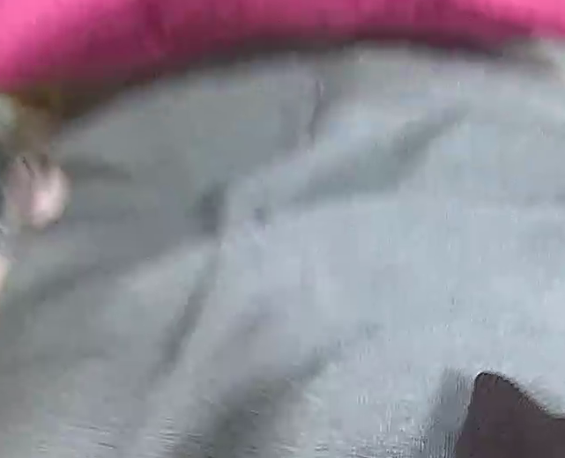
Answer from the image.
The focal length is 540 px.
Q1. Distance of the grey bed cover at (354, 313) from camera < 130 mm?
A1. no

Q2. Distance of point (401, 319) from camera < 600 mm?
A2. yes

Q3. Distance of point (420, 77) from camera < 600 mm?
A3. yes

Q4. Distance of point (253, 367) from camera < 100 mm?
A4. no

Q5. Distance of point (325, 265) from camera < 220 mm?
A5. no

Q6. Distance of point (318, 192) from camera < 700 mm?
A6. yes

